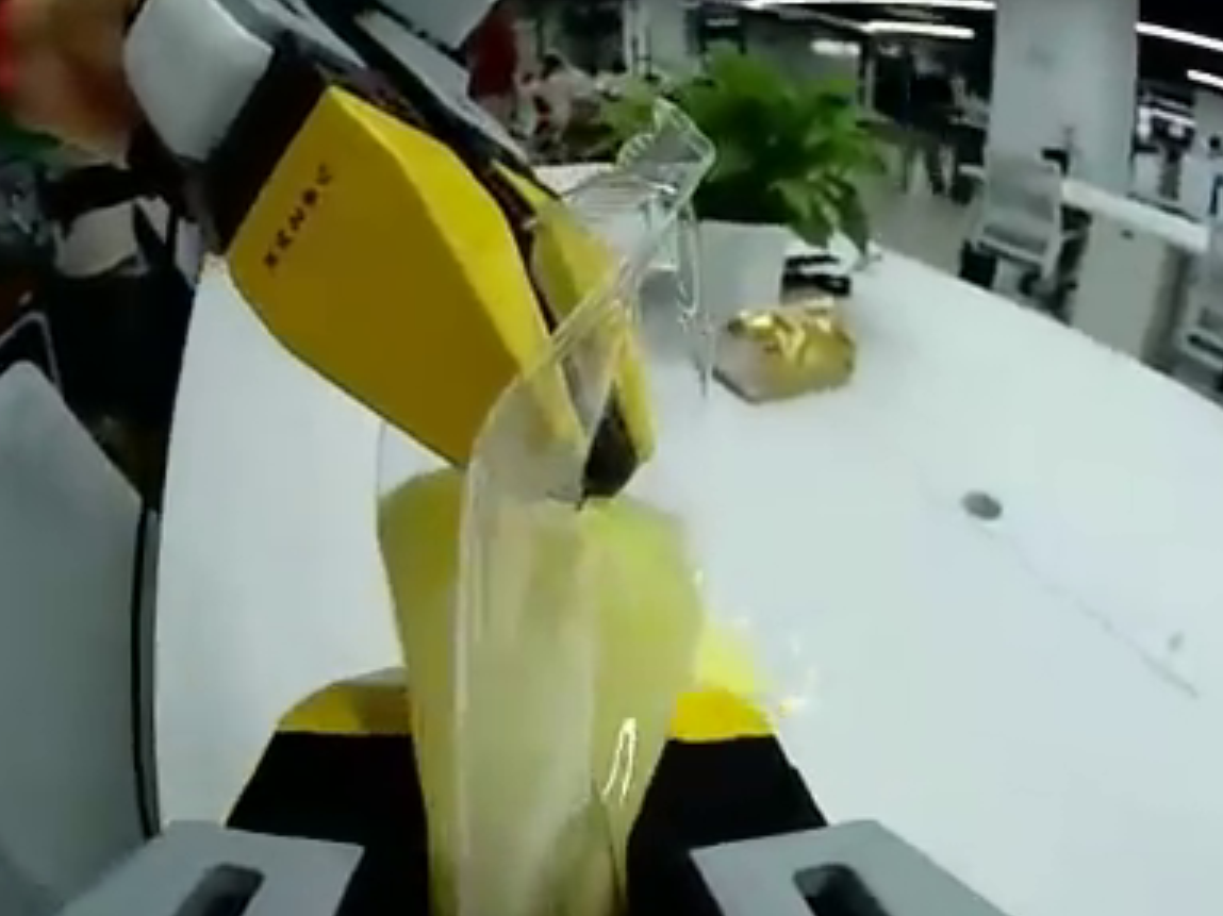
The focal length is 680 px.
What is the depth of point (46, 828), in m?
0.21
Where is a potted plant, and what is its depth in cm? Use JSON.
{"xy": [796, 148], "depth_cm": 68.3}
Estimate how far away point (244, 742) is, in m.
0.30
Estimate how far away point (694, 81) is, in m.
0.71
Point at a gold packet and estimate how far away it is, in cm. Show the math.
Pixel: (783, 352)
Edge pixels: (777, 309), (793, 397)
Apparent size = √((793 − 777)² + (397 − 309)²) = 89 px
Real size ≈ 8.7 cm
Distance from the camera = focal length × real size / apparent size = 680 × 8.7 / 89 = 66.5 cm
